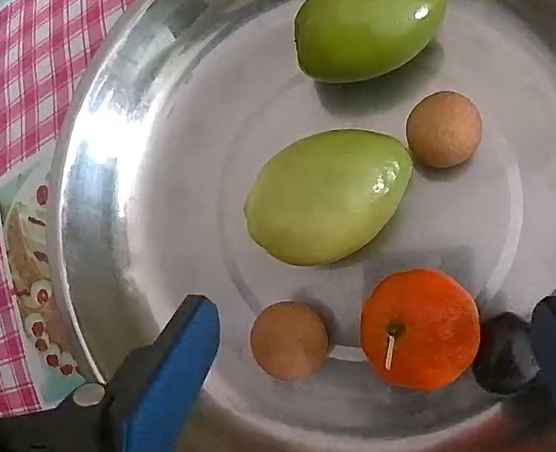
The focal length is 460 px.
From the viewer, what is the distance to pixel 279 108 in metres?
0.170

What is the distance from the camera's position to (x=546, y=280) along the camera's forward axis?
0.133 m

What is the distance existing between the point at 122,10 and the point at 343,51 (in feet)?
0.435

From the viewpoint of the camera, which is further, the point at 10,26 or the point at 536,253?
the point at 10,26

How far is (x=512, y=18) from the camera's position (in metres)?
0.140

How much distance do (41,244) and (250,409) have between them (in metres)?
0.125

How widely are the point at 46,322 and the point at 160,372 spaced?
0.469 feet

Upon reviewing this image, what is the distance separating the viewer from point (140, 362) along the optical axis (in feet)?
0.286

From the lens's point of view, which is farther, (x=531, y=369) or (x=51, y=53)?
(x=51, y=53)

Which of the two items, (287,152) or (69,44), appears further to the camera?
(69,44)

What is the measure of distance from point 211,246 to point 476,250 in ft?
0.314

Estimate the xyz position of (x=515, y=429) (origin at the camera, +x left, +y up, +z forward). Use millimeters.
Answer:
(-73, -69, 124)

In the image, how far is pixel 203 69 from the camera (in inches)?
7.04

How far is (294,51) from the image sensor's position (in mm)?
170

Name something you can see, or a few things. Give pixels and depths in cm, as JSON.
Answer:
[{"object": "brown fruit", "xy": [289, 340], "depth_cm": 13.7}, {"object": "dark plum", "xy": [505, 364], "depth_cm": 11.8}]

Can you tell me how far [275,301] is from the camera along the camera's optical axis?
6.39 inches

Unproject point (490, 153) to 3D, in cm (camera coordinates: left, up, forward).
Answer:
(-7.3, 2.5, 14.4)

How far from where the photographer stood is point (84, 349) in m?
0.149
